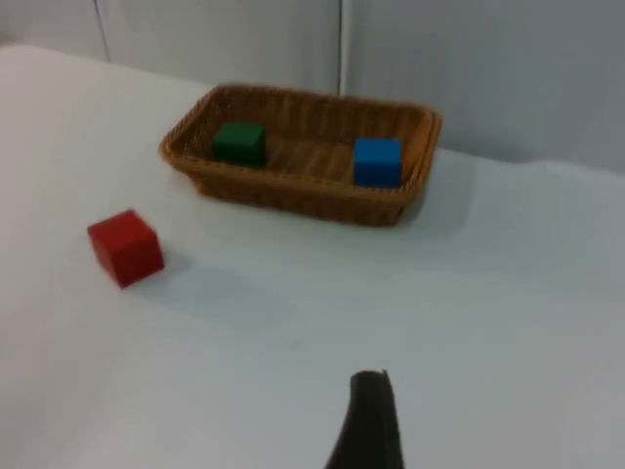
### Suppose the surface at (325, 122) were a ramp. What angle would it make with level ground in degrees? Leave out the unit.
72

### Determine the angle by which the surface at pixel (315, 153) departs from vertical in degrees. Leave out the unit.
90

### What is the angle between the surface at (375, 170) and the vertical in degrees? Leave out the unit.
2

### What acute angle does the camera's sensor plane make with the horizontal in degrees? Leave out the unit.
51

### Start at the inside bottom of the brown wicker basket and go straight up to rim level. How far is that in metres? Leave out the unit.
0.053

